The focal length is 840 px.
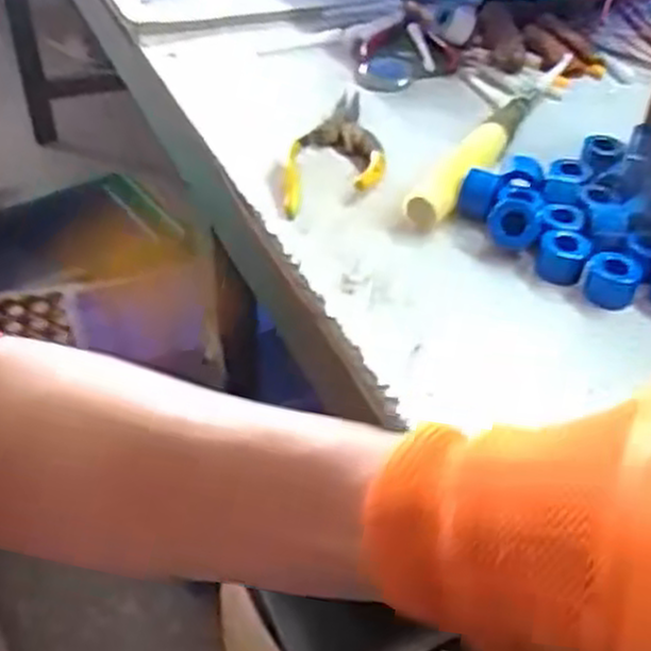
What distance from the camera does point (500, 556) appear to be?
0.595ft

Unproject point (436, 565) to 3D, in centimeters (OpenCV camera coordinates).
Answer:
(2.6, 5.6, 19.4)

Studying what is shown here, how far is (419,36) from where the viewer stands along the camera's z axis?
687 mm

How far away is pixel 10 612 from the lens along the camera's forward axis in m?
1.094

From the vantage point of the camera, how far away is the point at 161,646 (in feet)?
3.427

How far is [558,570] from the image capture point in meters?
0.172

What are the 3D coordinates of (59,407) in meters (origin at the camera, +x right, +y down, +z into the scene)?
(-0.095, 0.030, 0.310)

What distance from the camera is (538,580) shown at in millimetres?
175

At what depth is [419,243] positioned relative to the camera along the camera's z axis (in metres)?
0.471

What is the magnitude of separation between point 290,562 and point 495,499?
3.27 inches

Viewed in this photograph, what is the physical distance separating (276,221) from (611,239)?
18.8cm

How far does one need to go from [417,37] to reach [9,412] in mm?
493

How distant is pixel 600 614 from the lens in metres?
0.168

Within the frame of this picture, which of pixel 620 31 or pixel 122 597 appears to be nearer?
pixel 620 31

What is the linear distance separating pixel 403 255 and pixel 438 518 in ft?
0.909

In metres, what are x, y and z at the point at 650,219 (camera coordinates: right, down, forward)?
(0.182, -0.059, 0.455)

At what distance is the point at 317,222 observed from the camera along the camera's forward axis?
484 millimetres

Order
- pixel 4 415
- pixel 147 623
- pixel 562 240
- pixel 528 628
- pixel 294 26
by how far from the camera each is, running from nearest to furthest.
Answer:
pixel 528 628 < pixel 4 415 < pixel 562 240 < pixel 294 26 < pixel 147 623

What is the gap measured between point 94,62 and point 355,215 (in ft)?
8.032

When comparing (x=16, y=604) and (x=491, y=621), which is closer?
(x=491, y=621)

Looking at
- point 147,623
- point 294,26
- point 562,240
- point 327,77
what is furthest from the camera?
point 147,623

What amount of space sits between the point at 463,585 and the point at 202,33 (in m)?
0.600

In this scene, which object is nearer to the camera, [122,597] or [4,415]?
[4,415]
